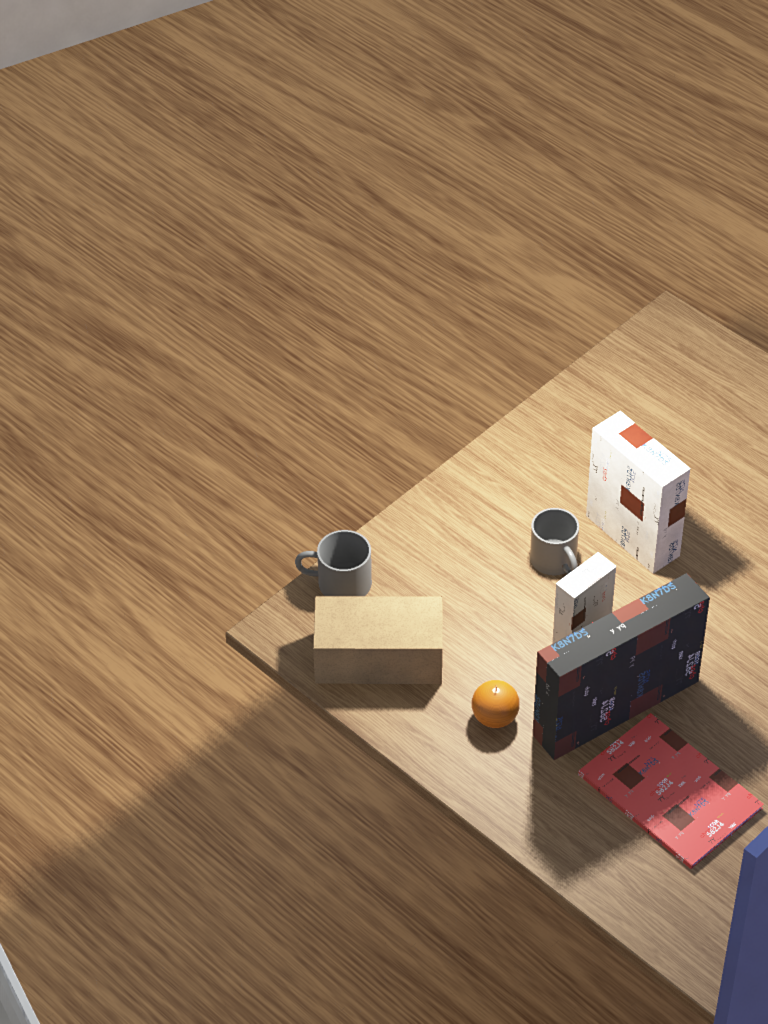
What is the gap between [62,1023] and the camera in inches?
167.10

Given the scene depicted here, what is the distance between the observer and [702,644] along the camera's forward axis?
3768mm

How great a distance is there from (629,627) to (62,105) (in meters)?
2.722

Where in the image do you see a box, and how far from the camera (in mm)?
(619, 666), 3669 mm

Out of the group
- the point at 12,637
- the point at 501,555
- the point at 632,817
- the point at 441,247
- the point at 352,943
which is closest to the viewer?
the point at 632,817

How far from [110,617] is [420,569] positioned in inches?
40.52

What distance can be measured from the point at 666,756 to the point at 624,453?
0.481 meters

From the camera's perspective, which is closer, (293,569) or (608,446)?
(608,446)

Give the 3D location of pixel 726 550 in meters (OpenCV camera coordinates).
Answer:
(0.553, 0.062, 4.016)

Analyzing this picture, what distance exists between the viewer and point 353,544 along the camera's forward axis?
3.966 metres

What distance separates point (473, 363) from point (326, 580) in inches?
56.91

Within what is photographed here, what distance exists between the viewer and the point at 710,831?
11.957ft

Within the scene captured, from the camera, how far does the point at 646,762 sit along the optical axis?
12.229ft

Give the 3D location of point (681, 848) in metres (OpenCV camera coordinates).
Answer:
(0.434, 0.490, 3.625)

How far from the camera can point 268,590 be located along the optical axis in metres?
4.873

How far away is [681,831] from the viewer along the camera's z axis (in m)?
3.645

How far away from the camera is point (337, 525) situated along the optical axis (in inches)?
196.17
